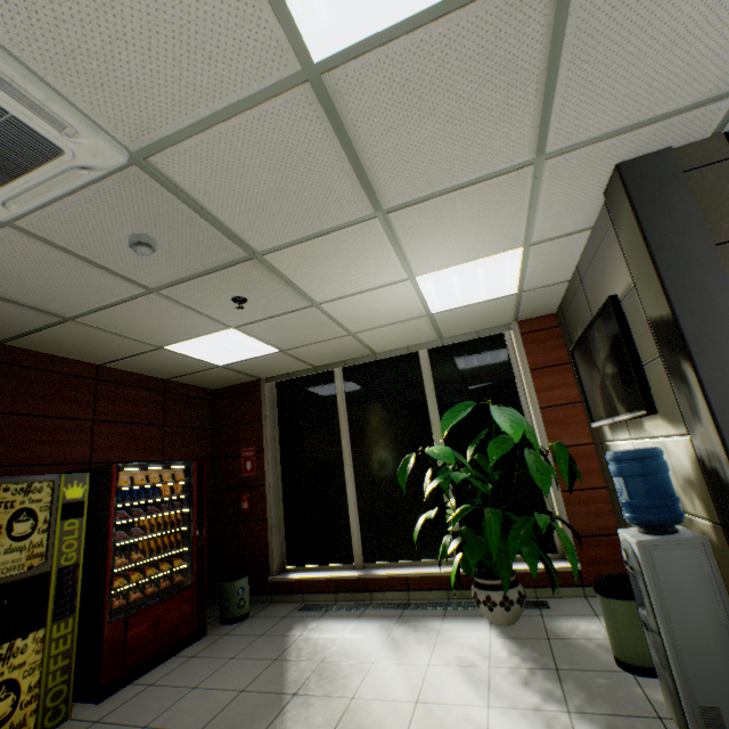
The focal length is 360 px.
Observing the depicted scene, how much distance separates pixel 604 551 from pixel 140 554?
5.01m

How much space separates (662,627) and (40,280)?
4.62m

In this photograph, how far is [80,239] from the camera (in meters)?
2.35

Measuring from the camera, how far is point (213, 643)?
4082 mm

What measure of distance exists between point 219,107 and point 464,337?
4108 mm

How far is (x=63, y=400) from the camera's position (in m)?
4.07

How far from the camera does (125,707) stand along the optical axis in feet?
9.96

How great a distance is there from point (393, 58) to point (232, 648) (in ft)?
16.9

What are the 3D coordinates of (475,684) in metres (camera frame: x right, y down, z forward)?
(0.84, 2.41, 2.75)

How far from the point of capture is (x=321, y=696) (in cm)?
285

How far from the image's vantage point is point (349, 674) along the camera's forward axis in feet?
10.2

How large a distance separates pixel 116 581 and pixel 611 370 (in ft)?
16.0

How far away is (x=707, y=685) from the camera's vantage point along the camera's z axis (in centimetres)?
192

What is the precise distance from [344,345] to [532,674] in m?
3.76

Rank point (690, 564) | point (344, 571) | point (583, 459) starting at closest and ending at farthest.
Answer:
1. point (690, 564)
2. point (583, 459)
3. point (344, 571)

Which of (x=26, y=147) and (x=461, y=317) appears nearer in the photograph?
(x=26, y=147)

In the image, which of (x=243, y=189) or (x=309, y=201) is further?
(x=309, y=201)

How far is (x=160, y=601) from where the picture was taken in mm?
3816

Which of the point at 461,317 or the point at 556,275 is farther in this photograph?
the point at 461,317

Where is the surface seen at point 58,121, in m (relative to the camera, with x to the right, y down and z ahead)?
(-1.31, -1.04, 1.56)

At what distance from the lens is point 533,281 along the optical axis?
379 cm

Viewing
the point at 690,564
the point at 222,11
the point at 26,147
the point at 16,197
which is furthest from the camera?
the point at 690,564

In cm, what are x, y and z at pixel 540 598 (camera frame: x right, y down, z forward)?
(200, 266, 414)
